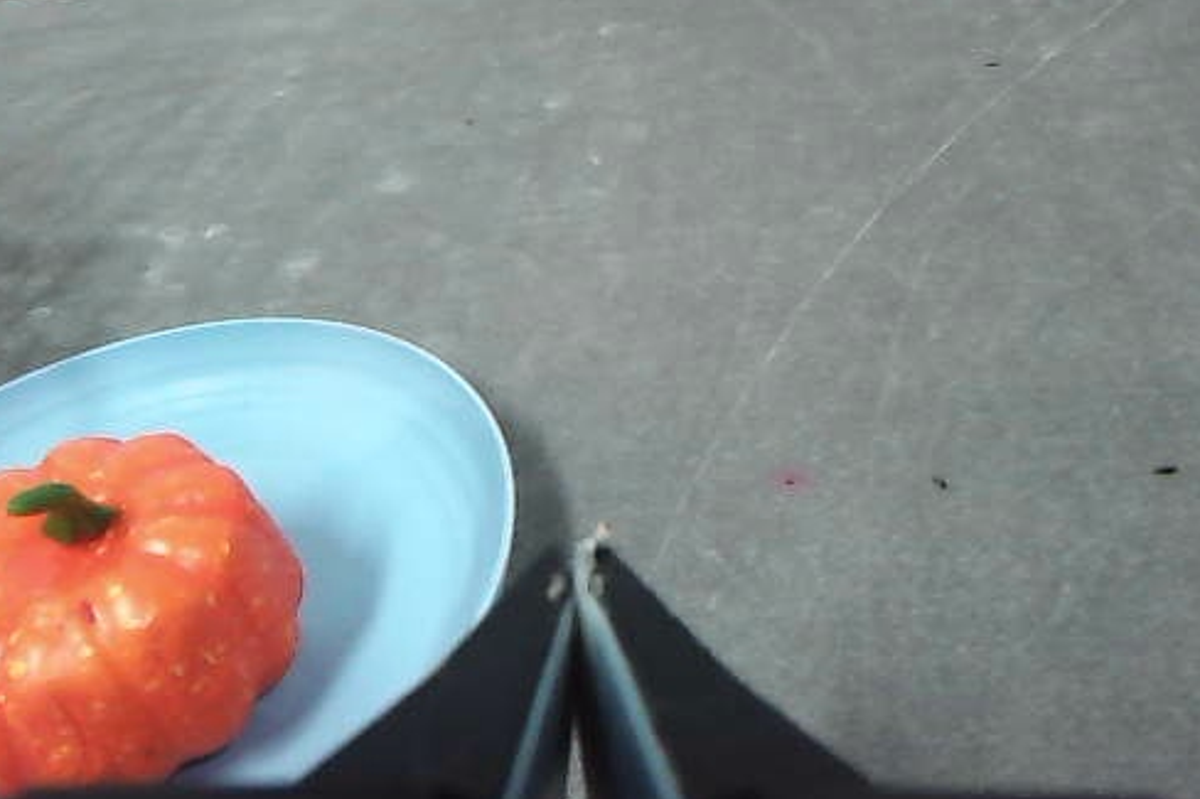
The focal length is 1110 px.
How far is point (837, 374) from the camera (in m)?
0.321
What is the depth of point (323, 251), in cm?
42.6
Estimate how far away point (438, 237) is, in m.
0.421
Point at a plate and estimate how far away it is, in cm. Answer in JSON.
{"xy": [352, 433], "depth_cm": 32.4}
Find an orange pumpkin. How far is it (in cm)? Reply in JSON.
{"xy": [97, 620], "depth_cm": 21.3}
